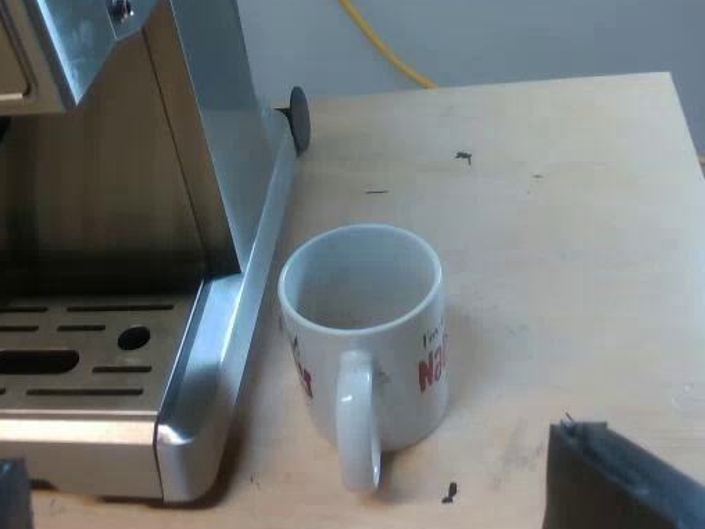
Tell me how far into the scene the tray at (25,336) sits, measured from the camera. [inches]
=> Approximately 19.3 in.
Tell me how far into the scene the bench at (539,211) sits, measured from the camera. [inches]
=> Approximately 23.0 in.
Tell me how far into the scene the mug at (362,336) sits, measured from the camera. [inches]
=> Approximately 15.5 in.
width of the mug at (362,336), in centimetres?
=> About 7.8 cm.
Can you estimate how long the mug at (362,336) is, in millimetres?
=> It comes to about 121 mm.
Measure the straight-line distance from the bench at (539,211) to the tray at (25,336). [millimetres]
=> It comes to 348 mm.
